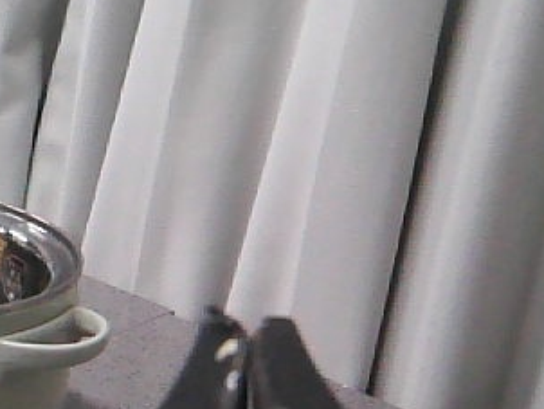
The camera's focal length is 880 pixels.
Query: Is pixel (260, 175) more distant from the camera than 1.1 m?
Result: no
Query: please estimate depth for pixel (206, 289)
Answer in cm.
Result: 86.3 cm.
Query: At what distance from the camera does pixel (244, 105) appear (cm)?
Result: It's about 82.7 cm away.
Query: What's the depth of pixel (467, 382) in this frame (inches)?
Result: I'd say 30.4 in.
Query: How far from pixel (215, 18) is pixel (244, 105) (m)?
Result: Best guess: 0.085 m.
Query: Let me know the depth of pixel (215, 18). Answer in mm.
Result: The camera is 810 mm from pixel (215, 18).
